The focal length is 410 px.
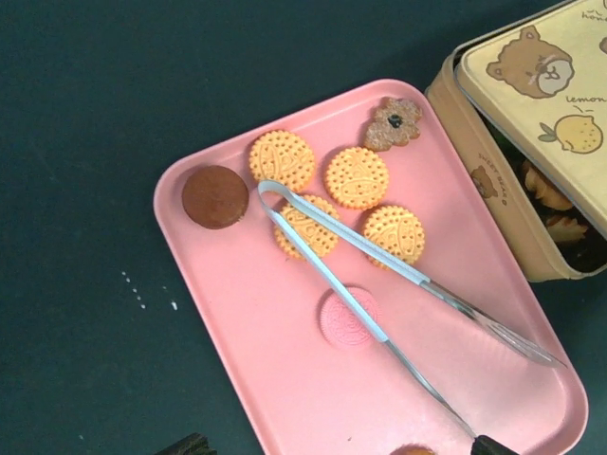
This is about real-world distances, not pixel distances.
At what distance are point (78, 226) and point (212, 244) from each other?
0.092 meters

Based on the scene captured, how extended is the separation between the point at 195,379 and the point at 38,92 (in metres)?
0.234

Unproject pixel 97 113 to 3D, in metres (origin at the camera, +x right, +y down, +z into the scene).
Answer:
(-0.149, -0.083, 0.313)

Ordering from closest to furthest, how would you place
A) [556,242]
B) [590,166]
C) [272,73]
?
[590,166]
[556,242]
[272,73]

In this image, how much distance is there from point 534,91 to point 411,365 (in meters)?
0.203

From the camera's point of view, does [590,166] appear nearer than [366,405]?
Yes

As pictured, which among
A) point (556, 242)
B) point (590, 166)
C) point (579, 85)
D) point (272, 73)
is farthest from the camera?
point (272, 73)

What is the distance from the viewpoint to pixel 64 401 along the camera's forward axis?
0.908 feet

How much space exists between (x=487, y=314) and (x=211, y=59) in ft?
0.939

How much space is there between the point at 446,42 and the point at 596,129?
0.152 meters

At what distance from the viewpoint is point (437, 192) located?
313 mm

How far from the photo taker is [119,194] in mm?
303

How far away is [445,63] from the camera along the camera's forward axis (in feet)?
0.932

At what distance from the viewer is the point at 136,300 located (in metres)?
0.290

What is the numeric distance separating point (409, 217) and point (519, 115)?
0.327 ft

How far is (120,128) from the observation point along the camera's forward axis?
0.312 meters

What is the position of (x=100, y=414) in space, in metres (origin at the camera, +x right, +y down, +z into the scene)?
(-0.131, 0.121, 0.276)

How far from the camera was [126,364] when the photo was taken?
0.283 metres

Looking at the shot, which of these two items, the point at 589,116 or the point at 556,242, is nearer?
the point at 589,116

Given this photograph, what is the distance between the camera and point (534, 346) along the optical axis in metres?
0.284

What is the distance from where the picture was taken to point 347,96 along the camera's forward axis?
31.6 cm

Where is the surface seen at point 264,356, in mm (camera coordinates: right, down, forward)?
(-26, 89, 285)

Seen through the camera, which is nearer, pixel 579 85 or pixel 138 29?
pixel 579 85
